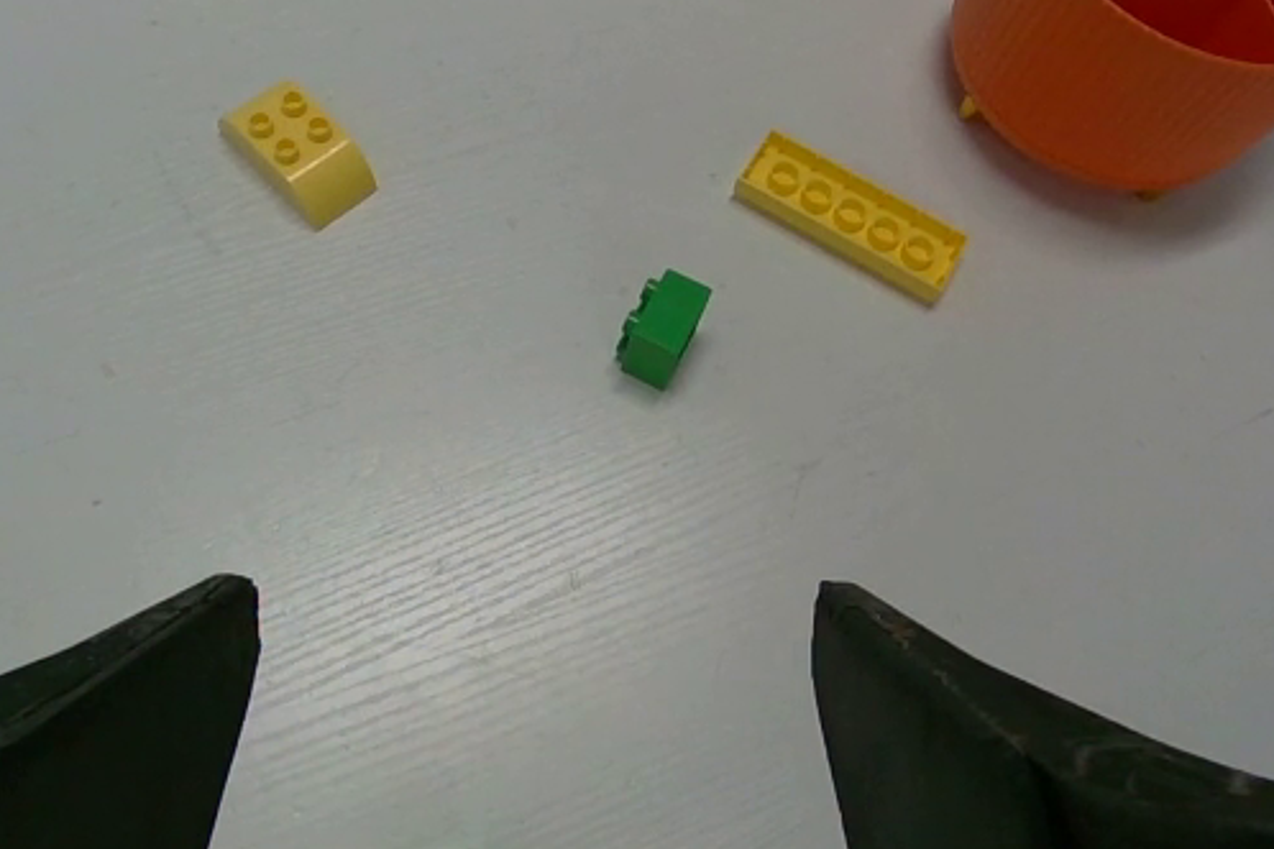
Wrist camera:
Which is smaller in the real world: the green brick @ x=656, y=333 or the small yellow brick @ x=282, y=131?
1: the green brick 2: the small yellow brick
1
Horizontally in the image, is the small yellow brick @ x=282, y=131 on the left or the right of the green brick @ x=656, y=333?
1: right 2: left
2
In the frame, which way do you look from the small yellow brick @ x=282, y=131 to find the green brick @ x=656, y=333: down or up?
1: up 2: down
2
